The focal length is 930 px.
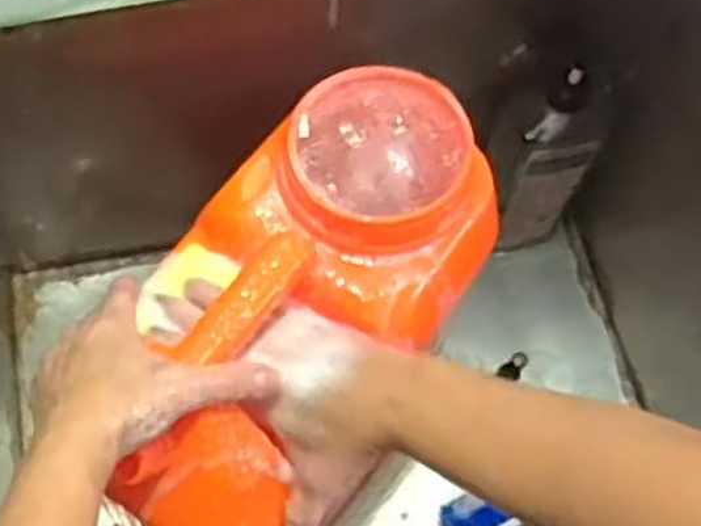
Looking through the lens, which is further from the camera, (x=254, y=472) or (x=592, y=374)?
(x=592, y=374)

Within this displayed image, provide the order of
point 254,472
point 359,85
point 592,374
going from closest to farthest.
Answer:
1. point 254,472
2. point 359,85
3. point 592,374

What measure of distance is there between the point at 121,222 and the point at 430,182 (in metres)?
0.557

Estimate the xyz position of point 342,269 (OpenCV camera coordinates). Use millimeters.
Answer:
(-7, 5, 581)

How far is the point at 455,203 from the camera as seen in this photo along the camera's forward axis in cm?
59.6

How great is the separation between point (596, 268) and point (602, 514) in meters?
0.617

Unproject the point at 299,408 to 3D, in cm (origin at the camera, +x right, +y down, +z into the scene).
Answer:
(-3.0, 8.2, 52.0)

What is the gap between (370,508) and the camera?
2.916 ft

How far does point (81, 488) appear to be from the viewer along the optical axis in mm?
424

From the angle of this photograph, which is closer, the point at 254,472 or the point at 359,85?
the point at 254,472

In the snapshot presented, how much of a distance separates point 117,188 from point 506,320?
1.470ft

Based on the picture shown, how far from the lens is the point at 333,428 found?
51.6cm

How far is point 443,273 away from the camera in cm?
60.5

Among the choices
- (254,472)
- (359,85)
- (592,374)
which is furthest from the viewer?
(592,374)

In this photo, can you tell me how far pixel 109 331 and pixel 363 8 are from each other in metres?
0.574

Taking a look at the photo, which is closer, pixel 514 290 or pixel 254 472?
pixel 254 472

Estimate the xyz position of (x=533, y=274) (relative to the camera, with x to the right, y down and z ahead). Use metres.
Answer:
(0.183, 0.014, 1.001)

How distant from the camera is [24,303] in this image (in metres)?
0.963

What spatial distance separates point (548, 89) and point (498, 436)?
43.6cm

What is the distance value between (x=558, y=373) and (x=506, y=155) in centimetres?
23.8

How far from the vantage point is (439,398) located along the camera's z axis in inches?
19.35

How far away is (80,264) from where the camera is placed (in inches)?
38.63

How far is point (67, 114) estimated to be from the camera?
3.300ft
